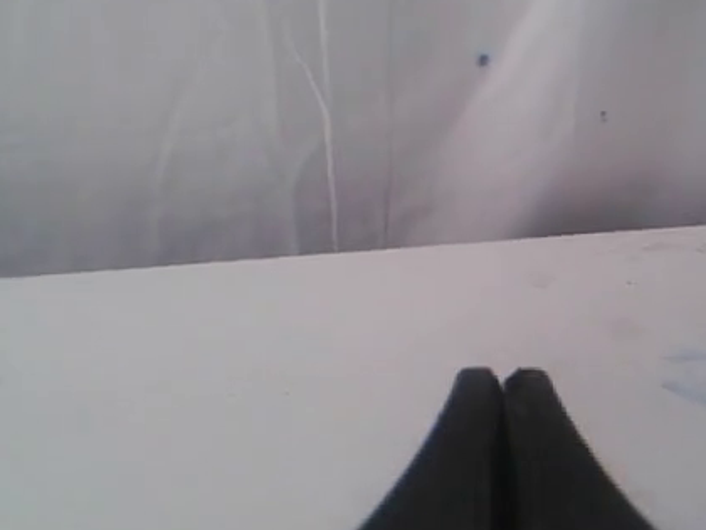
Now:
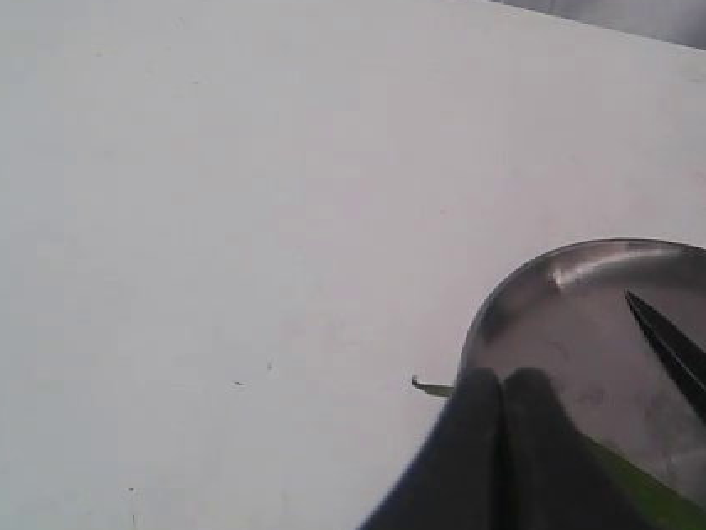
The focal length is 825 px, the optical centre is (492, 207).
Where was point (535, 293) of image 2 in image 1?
out of view
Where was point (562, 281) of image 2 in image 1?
out of view
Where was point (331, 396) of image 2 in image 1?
out of view
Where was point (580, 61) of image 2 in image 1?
[422, 302]
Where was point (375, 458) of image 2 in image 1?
out of view
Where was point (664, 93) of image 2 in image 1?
[512, 317]
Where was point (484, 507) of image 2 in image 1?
on the gripper
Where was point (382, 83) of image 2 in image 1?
[212, 420]
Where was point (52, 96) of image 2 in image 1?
out of view
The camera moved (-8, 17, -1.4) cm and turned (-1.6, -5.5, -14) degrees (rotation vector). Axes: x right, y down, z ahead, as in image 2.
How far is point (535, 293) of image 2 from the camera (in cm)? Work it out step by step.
In image 1: out of view, so can't triangulate
Estimated depth ≈ 43.1 cm
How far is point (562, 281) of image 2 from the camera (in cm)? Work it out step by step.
In image 1: out of view, so can't triangulate
Estimated depth ≈ 44.4 cm
